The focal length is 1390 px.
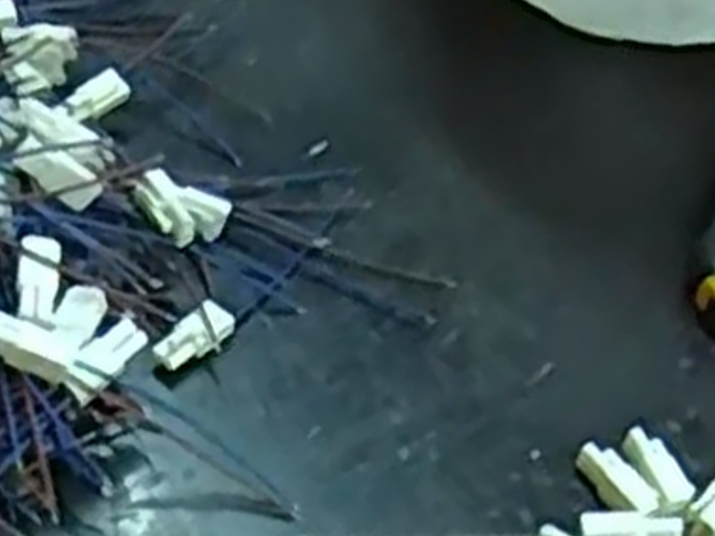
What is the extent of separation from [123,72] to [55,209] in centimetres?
10.3

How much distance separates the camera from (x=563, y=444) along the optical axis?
0.391 meters

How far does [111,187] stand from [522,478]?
141 mm

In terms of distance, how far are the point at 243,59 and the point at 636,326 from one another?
173 millimetres

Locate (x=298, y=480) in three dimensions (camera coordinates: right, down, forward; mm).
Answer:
(-16, 57, 372)

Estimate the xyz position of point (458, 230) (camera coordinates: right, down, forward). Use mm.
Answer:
(32, -12, 450)

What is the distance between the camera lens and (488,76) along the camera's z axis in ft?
1.666

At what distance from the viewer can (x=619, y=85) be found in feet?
1.626

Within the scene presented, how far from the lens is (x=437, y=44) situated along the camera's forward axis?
1.704 feet

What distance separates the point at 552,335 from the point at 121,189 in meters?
0.135

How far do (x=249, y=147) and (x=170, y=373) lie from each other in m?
0.107

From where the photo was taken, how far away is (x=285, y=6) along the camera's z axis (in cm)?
52.7

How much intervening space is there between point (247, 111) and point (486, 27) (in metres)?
0.102

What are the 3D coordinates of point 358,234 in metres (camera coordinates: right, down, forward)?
(0.000, -0.011, 0.440)

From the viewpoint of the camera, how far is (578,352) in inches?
16.37

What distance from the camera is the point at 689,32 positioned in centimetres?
47.7

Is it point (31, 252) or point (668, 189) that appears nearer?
point (31, 252)

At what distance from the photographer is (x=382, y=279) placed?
429 mm

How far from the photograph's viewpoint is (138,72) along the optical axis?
47.1cm
